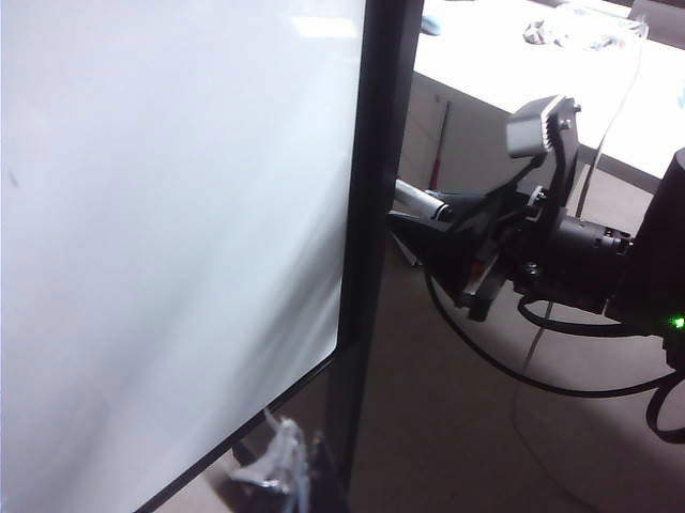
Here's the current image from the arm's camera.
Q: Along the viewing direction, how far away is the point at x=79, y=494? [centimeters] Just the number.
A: 30.1
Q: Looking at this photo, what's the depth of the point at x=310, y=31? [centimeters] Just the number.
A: 26.1
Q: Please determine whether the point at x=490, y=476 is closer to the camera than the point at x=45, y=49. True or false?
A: false
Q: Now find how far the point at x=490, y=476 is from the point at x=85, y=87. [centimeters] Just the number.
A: 113.2
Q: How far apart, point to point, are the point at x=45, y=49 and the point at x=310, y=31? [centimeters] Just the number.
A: 13.3
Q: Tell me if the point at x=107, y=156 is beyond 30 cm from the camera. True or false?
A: false
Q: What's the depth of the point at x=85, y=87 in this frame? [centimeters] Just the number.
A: 18.7
